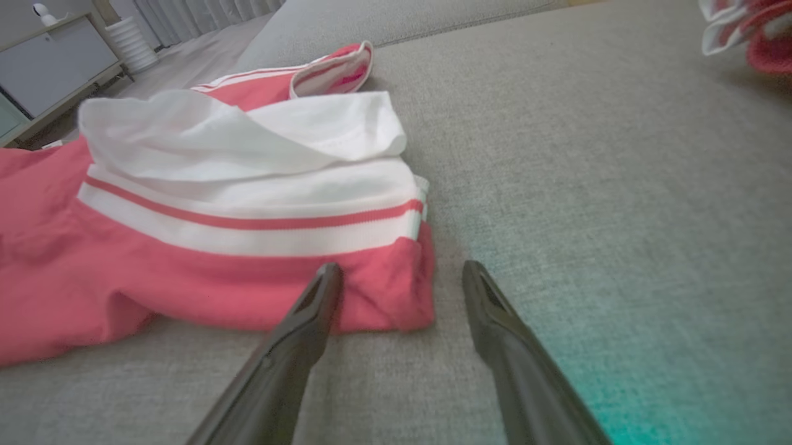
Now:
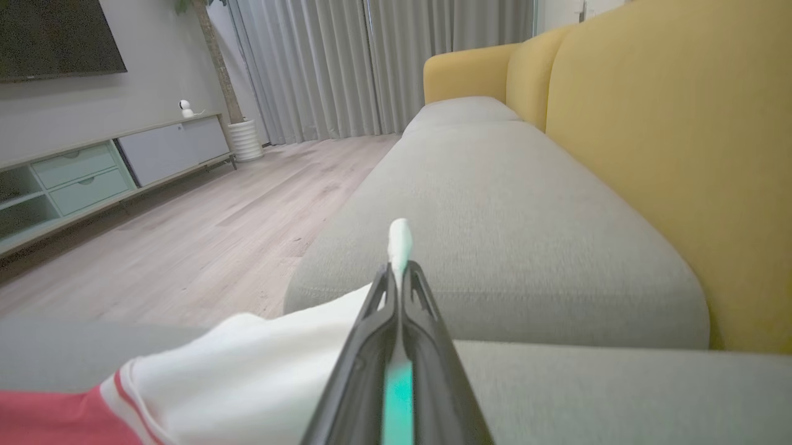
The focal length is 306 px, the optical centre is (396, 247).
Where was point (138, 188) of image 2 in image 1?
[31, 120]
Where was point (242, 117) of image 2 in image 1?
[118, 17]
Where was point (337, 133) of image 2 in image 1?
[237, 15]
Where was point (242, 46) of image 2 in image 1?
out of view
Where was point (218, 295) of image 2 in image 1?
hidden
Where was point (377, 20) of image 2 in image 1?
out of view
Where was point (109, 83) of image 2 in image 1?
out of view
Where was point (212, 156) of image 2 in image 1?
[100, 70]
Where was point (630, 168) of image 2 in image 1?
out of view
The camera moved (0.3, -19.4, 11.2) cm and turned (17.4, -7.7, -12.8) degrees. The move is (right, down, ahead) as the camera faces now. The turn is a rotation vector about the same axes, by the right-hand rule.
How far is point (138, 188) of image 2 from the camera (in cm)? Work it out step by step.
Same point in image 1: (31, 120)
Lens distortion: too large to triangulate
Estimated depth ≈ 190.9 cm
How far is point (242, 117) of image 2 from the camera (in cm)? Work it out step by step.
Same point in image 1: (118, 17)
Lens distortion: too large to triangulate
Estimated depth ≈ 298.4 cm
